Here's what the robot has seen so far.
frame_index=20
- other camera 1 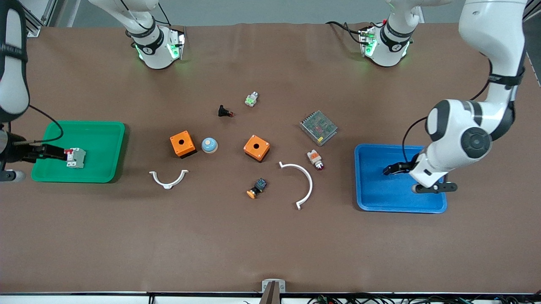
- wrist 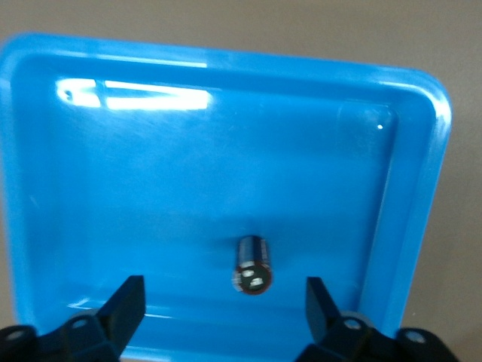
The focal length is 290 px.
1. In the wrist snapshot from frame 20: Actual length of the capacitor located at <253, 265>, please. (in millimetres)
52 millimetres
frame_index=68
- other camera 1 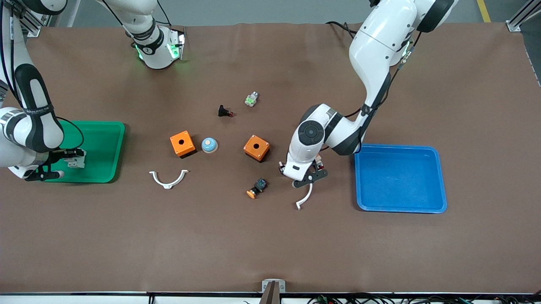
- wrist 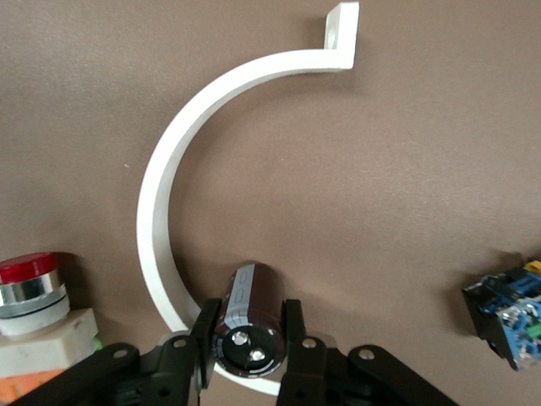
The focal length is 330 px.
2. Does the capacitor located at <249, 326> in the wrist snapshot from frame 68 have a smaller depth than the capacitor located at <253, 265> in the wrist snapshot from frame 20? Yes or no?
Yes
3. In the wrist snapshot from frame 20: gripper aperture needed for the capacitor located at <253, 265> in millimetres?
26 millimetres
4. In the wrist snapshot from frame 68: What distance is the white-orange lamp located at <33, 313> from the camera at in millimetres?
142 millimetres
